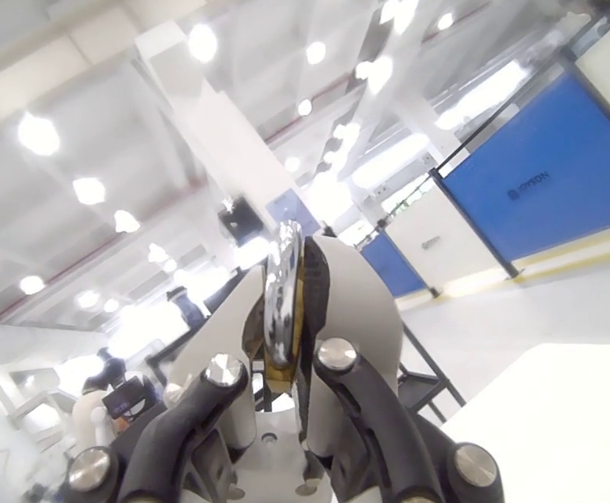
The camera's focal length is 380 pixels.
pixel column 358, row 191-pixel column 305, row 28 closer to camera: Pixel column 305, row 28
pixel column 504, row 278 / pixel column 358, row 191 distance: 12.7 feet
pixel column 532, row 256 depth: 9.6 feet
pixel column 504, row 278 camera range: 10.6 feet
farther-by pixel column 19, row 334 vs pixel column 281, row 12: 4.9 feet
distance from camera to pixel column 534, row 231: 9.1 feet
